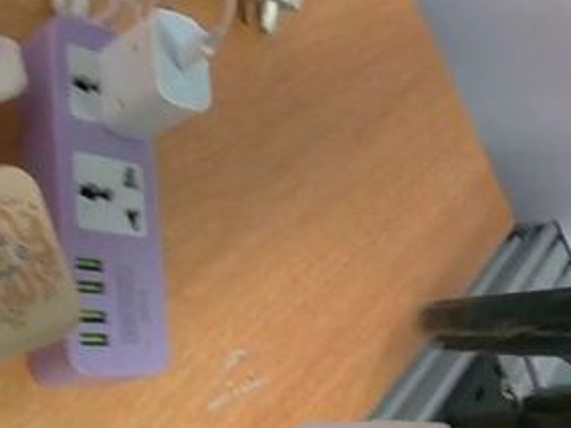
Seen from the camera, the point at (x=188, y=71) lies at a depth of 34.3 cm.
Comparing the point at (x=364, y=190) and the point at (x=448, y=25), the smaller distance from the camera belongs to the point at (x=364, y=190).
The segment joining the point at (x=372, y=158) and the point at (x=364, y=190) has a length of 3.1 cm.
Along the camera's viewing axis, the point at (x=255, y=404) is 41.5 cm out.
Along the camera's viewing axis, the point at (x=101, y=75) is 36.3 cm out.
The range from the camera to the point at (x=372, y=158) is 55.6 cm.
From where the picture was taken, the point at (x=13, y=9) is about 37.9 cm away.
